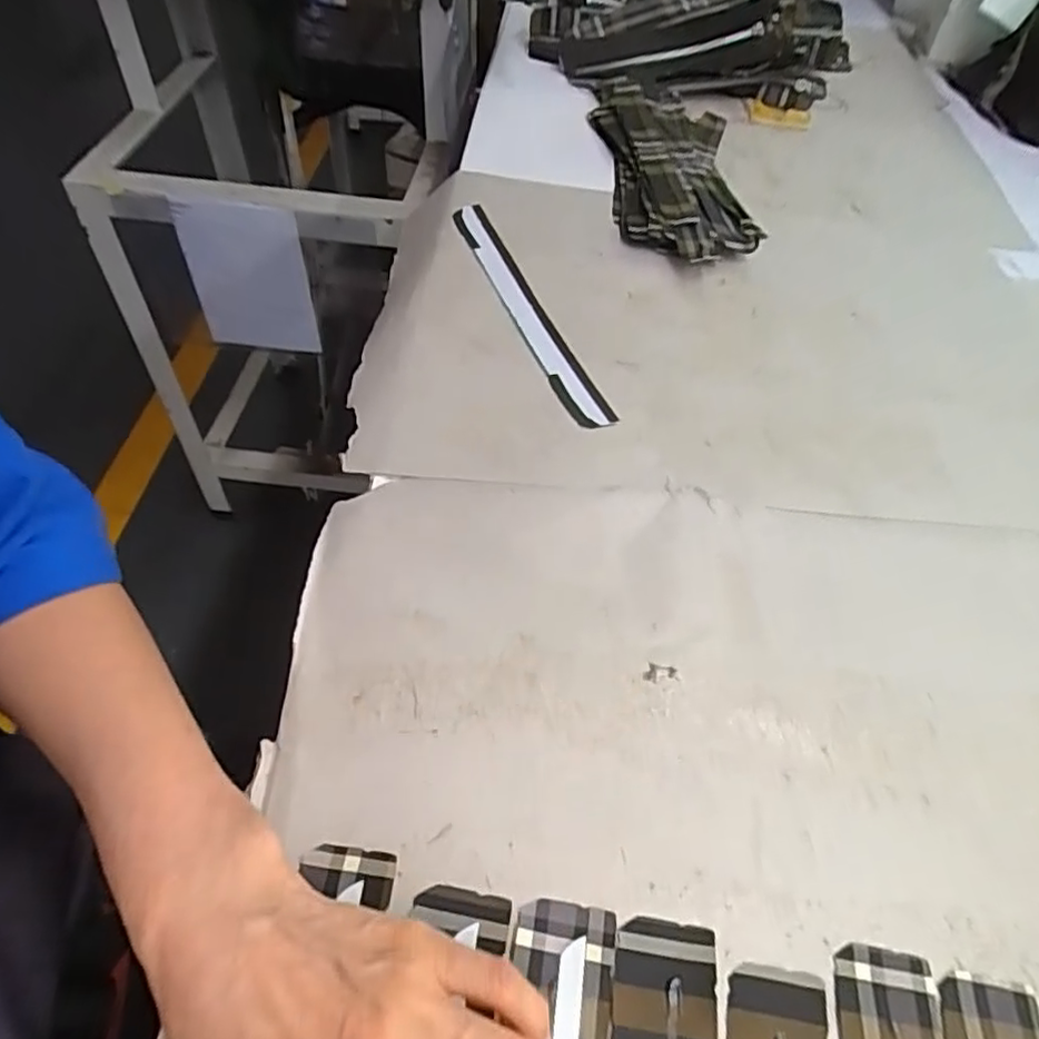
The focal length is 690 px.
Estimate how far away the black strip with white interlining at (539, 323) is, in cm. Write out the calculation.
Opposite edges: (459, 209), (601, 429)
Physical size ≈ 19.8 cm
Apparent size = √((601 − 459)² + (429 − 209)²) = 262 px
Depth = focal length × physical size / apparent size = 690 × 19.8 / 262 = 52.1 cm
